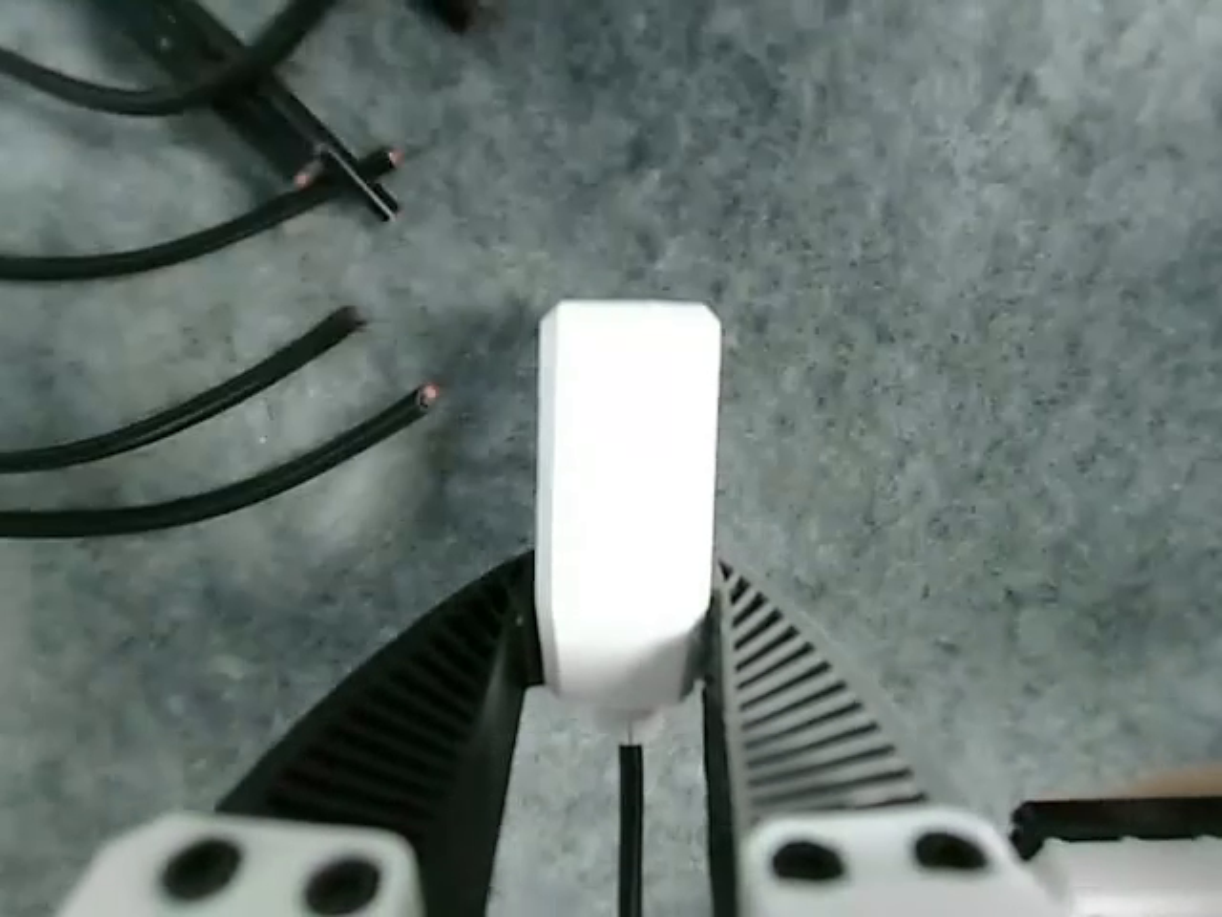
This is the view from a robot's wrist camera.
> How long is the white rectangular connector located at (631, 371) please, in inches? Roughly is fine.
It's 2 in long.
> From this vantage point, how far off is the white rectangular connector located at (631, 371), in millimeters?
It's about 103 mm away.
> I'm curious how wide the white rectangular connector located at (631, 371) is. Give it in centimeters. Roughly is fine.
roughly 2 cm
